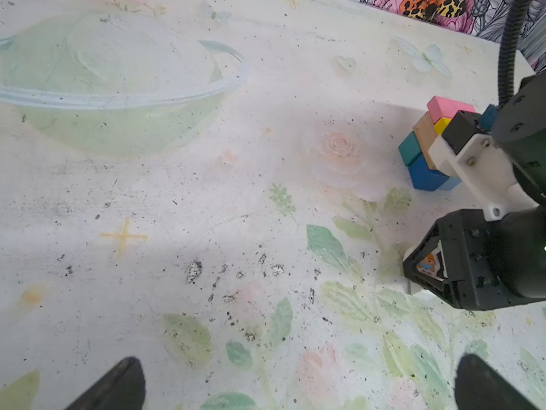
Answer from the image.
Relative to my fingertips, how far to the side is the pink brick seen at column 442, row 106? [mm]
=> 164 millimeters right.
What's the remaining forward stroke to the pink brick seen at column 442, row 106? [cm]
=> Around 30.4 centimeters.
